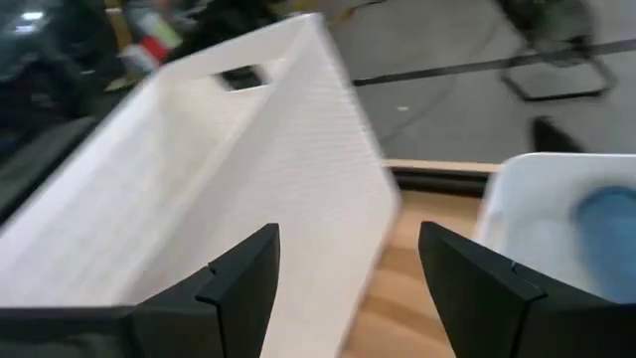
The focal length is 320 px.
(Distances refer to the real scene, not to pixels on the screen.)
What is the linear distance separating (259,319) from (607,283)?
25.0 centimetres

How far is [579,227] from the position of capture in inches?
9.59

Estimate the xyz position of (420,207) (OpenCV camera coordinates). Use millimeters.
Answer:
(105, 31, 349)

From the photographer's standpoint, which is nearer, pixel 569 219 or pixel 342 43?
pixel 569 219

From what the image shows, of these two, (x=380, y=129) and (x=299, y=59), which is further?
(x=380, y=129)

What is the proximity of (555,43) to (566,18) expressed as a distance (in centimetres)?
12.3

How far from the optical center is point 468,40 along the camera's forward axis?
1.84 meters

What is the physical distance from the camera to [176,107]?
1.413 ft

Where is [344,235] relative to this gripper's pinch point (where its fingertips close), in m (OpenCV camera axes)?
(0.007, 0.030, 0.167)

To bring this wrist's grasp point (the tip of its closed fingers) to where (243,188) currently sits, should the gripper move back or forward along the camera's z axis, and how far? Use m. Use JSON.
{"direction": "forward", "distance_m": 0.077}

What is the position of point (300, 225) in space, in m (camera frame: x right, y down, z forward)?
(-0.017, 0.033, 0.230)

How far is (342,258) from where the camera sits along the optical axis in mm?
277

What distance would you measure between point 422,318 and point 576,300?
0.24 meters

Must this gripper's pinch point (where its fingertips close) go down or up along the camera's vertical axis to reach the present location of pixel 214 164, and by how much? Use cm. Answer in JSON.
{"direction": "up", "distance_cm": 2.6}

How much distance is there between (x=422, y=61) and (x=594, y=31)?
3.241 feet

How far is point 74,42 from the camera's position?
9.482 feet

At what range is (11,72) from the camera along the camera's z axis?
2.57 meters

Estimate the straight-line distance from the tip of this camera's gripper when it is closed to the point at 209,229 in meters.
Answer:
0.10

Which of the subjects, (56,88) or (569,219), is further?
(56,88)

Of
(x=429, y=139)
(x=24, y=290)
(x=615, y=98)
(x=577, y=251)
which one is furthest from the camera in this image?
(x=429, y=139)

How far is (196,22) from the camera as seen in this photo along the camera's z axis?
2.26 metres

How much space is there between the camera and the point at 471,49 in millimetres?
1783

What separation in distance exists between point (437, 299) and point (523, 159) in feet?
0.62

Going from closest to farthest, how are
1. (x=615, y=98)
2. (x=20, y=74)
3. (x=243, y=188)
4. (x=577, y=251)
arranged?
1. (x=243, y=188)
2. (x=577, y=251)
3. (x=615, y=98)
4. (x=20, y=74)

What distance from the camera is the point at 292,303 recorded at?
0.769 feet

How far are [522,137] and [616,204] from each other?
121.7cm

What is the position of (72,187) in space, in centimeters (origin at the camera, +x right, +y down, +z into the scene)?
(-28.6, 1.0, 36.0)
